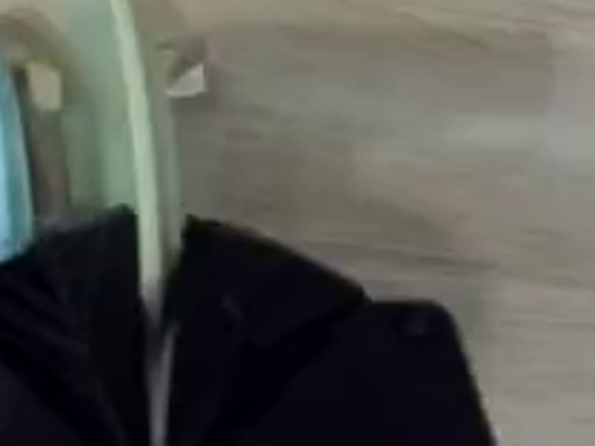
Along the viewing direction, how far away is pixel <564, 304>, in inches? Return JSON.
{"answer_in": 15.1}

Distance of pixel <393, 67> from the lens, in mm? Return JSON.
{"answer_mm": 364}

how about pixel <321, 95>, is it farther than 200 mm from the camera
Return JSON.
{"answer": true}

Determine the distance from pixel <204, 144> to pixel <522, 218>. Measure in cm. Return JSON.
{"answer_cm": 11.5}

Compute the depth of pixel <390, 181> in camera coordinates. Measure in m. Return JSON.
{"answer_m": 0.365}

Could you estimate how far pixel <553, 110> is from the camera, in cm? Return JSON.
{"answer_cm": 38.0}

